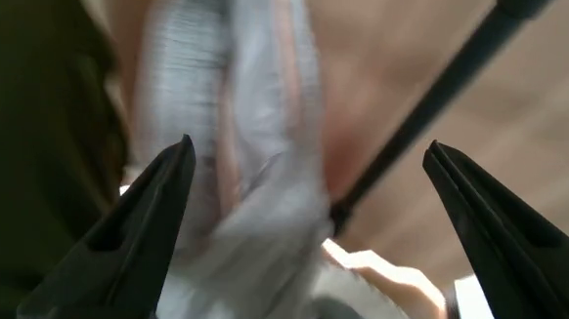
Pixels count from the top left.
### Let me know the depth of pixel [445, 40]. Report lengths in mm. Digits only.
486

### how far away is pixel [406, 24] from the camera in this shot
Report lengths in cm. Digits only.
47.3

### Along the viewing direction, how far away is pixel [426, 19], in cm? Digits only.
46.1

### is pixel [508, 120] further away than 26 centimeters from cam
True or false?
True

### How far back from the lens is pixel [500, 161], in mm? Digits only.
709

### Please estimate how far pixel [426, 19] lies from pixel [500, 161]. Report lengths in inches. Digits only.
16.9

